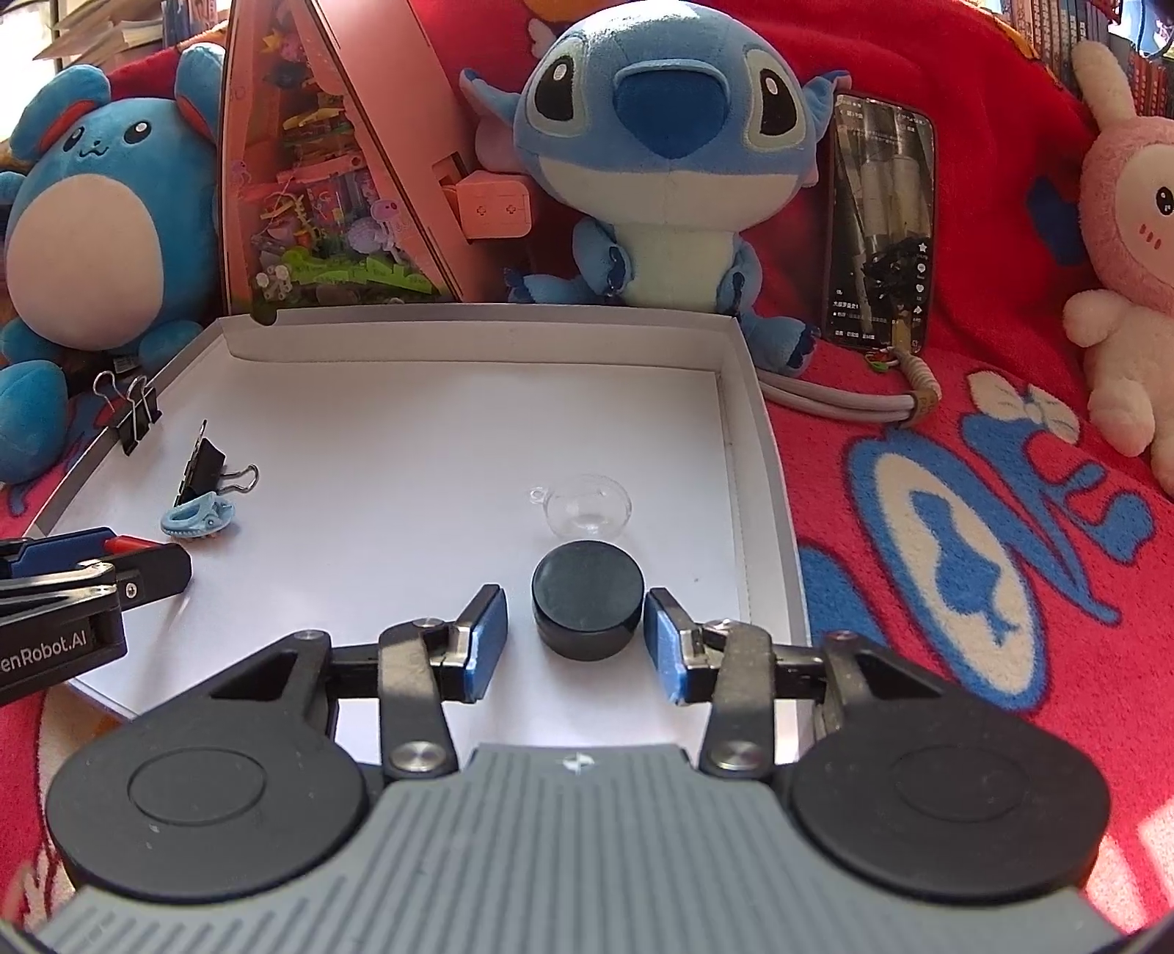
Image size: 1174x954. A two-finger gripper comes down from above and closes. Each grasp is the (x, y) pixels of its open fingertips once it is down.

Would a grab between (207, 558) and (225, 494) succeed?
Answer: Yes

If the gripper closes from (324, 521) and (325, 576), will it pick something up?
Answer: No

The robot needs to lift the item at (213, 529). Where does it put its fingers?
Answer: [[138, 534], [272, 518]]

